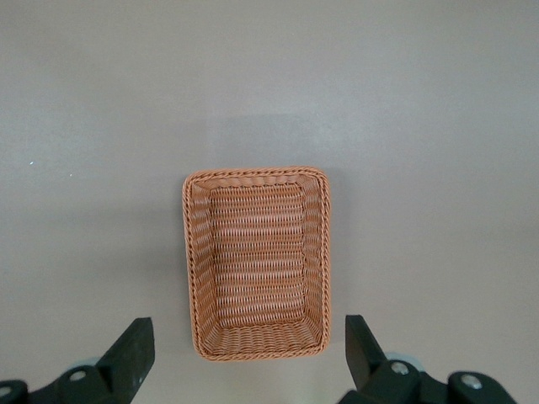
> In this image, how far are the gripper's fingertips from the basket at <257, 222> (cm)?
The gap is 44.1 cm.
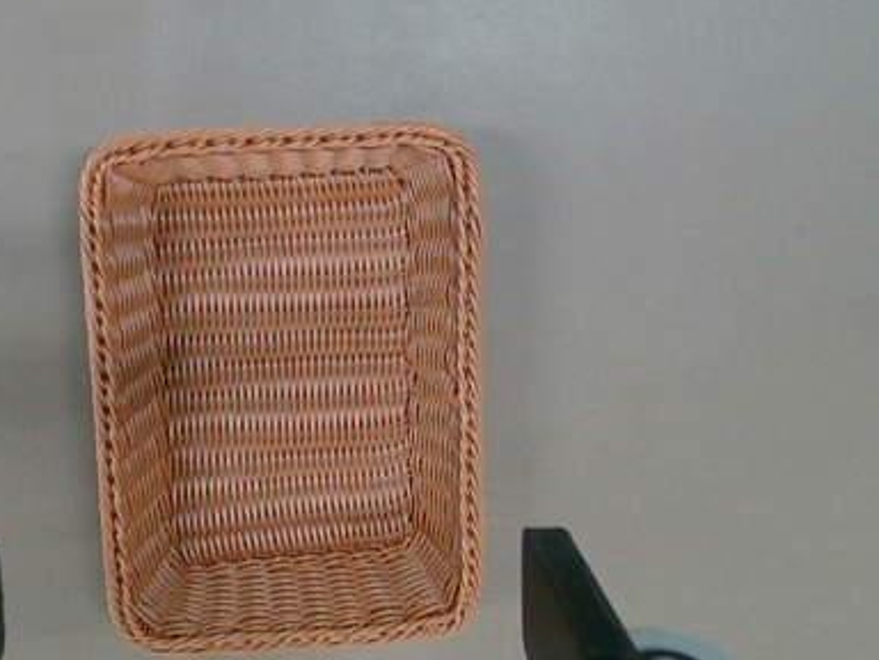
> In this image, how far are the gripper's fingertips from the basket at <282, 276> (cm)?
The gap is 44.0 cm.
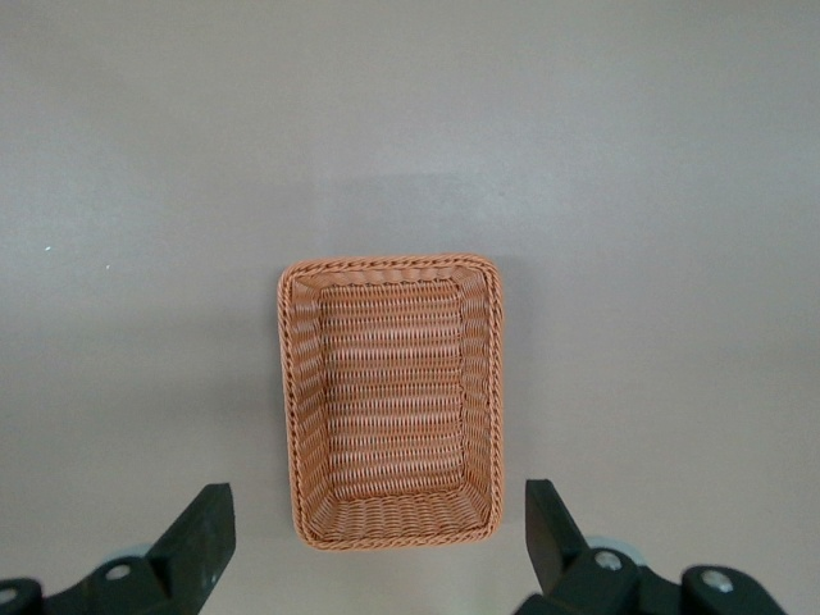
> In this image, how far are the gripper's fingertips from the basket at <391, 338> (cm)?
The gap is 44.1 cm.
